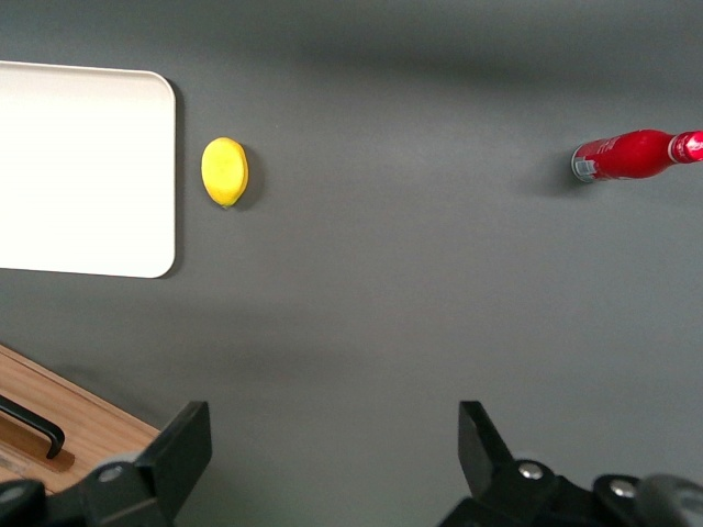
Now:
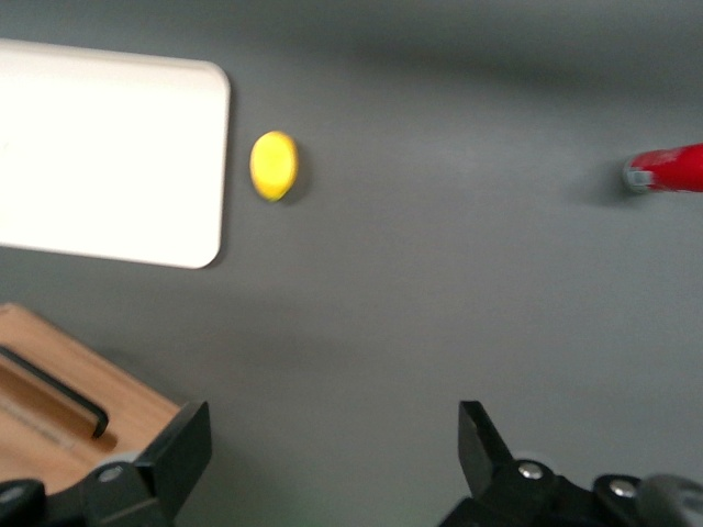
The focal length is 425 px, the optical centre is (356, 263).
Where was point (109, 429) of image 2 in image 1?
[65, 448]
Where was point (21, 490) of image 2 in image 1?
on the gripper
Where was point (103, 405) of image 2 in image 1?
[59, 423]
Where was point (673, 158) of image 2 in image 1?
[613, 147]
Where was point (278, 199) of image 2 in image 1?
[232, 204]
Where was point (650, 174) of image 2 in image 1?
[594, 163]
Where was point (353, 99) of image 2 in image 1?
[301, 101]
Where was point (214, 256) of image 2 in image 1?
[171, 265]
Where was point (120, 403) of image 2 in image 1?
[78, 421]
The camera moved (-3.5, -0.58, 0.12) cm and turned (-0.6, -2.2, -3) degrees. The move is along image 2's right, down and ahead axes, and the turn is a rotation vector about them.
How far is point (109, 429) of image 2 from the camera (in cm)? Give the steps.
Match in image 1: (65, 448)
Lens distortion: small
Corrected for the turn = (65, 448) rotated by (0.6, 2.2, 3) degrees = (81, 424)
Parallax in x = 81 − 109 = -28 px
Pixels from centre = 81 − 356 = -275 px
Depth = (focal length × move right − pixels from centre × move ahead) ÷ parallax = (425 × (-3.5) − (-275) × 0.12) ÷ (-28) = (-1487.5 − (-33)) ÷ (-28) = -1454.5 ÷ (-28) = 51.9 cm
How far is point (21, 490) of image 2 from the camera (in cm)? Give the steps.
Match in image 1: it moves with the camera, so can't triangulate
Estimated depth ≈ 9.5 cm
